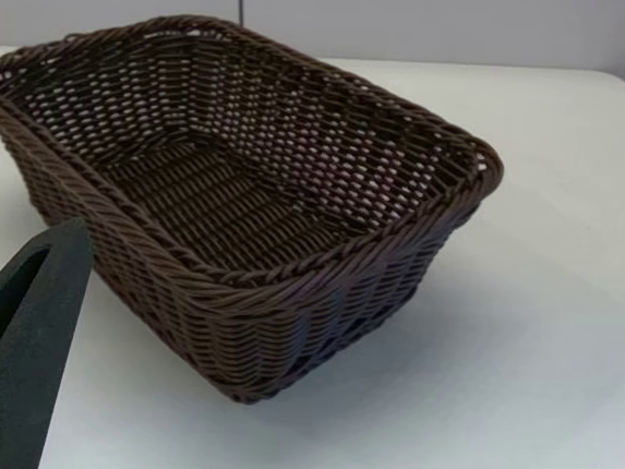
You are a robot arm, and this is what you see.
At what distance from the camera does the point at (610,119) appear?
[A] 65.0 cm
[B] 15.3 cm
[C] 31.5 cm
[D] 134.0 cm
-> A
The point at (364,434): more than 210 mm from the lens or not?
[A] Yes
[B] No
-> A
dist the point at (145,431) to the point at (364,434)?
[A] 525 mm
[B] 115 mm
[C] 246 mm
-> B
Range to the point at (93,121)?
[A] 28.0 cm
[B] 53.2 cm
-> B
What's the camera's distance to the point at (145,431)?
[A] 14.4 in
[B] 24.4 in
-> A
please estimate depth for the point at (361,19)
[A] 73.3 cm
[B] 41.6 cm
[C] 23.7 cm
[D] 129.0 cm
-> A
